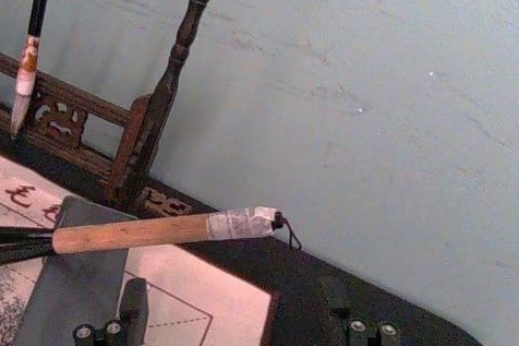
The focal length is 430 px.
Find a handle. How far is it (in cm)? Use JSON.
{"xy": [249, 223], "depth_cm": 20.4}
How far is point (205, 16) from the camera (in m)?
0.394
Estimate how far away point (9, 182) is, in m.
0.366
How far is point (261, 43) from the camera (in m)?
0.389
